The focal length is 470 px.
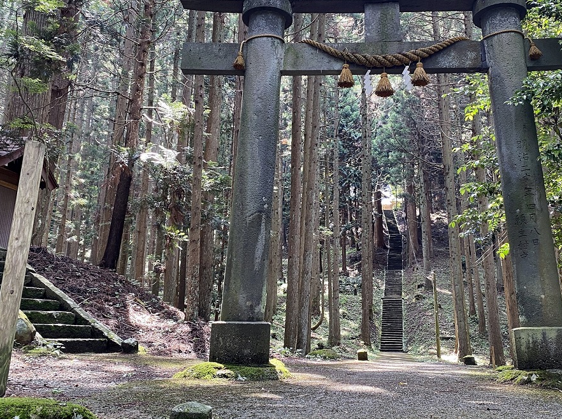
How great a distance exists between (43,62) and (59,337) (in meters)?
5.47

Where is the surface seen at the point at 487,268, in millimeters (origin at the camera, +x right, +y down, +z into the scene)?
(5902, 1696, 13131)

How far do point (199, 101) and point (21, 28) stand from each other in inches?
277

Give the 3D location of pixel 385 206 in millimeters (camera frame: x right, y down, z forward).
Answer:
(9264, -291, 41149)

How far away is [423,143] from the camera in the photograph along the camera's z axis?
25999 mm

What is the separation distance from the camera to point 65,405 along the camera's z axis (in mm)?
2558

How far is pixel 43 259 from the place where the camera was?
10.9 m

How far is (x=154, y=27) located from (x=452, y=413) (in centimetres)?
1220

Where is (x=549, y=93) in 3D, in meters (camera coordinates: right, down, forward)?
(2.79, -1.20, 4.65)

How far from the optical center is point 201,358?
27.5 feet

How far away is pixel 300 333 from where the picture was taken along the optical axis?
1106 centimetres

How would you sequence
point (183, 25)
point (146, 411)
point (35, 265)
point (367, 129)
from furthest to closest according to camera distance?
point (183, 25) > point (367, 129) > point (35, 265) > point (146, 411)

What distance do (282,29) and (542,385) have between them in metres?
4.99

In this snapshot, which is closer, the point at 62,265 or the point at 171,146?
the point at 62,265

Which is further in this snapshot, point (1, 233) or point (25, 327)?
point (1, 233)

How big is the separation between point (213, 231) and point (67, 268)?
3.60m

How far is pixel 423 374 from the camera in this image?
6.80 metres

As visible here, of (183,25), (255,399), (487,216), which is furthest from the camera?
(183,25)

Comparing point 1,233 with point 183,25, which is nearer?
point 1,233

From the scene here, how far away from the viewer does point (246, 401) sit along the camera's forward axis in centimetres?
355

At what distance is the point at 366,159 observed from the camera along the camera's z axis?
16875 mm

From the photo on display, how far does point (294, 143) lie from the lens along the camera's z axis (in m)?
11.6

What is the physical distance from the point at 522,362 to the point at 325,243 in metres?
15.0
